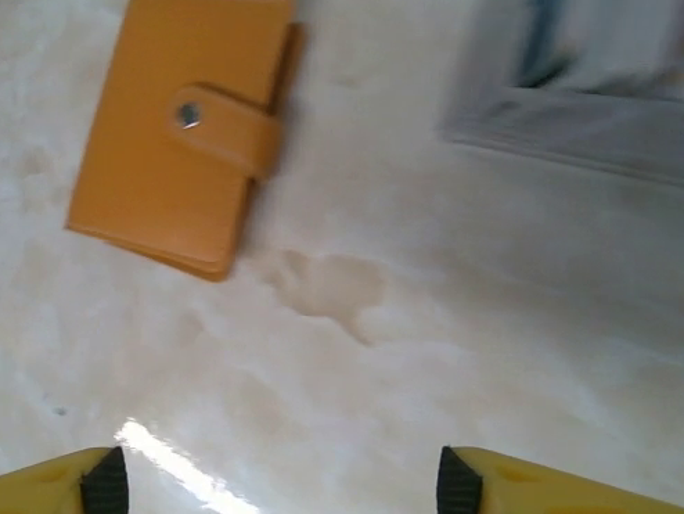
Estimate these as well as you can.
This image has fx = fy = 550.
### Side offset from my fingertips to the orange card holder at pixel (186, 133)?
3.4 centimetres to the left or so.

### In the picture from the camera on the wrist, what's the up/down difference between the orange card holder at pixel (186, 133) and the gripper's direction line?
3.0 centimetres up in the wrist view.

### In gripper-forward terms, how far away is the orange card holder at pixel (186, 133) from the tips?
It's 13.0 centimetres.

